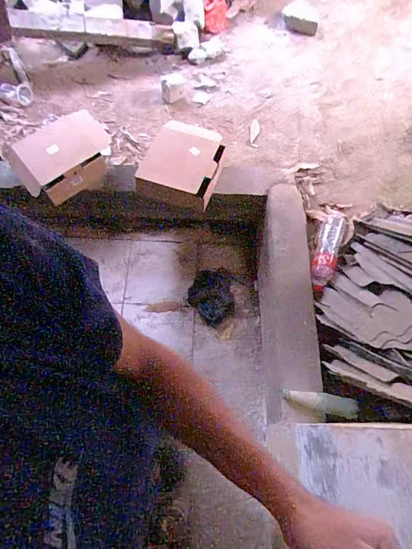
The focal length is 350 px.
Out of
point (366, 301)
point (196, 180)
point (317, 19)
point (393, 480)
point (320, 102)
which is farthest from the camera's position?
point (317, 19)

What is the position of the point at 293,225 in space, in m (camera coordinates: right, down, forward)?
(0.337, -0.189, 1.373)

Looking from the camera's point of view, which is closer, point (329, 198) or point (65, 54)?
point (329, 198)

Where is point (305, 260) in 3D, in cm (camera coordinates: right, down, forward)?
(38.6, -5.5, 137.6)

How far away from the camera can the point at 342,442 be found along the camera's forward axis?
623 millimetres

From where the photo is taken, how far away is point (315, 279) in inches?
51.73

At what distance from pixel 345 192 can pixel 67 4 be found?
2.113 m

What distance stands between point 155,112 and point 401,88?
3.929 ft

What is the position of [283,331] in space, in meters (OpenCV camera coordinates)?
(0.304, 0.224, 1.383)

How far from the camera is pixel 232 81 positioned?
1.729 metres

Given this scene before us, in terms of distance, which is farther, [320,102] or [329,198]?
[320,102]

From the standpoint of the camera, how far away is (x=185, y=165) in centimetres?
133.6

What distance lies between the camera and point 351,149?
152.2 cm

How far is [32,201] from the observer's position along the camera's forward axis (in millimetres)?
1406

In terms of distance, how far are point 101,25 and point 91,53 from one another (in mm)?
142

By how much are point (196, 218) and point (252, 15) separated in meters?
1.216

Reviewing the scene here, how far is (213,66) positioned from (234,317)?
1234 millimetres

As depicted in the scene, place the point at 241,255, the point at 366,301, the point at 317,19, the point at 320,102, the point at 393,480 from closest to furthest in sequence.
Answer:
the point at 393,480, the point at 366,301, the point at 241,255, the point at 320,102, the point at 317,19

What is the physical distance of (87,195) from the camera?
1.431 m

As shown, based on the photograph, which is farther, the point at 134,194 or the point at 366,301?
the point at 134,194

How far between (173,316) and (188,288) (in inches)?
5.19

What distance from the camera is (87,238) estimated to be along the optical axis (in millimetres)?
1565

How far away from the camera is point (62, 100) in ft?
6.095
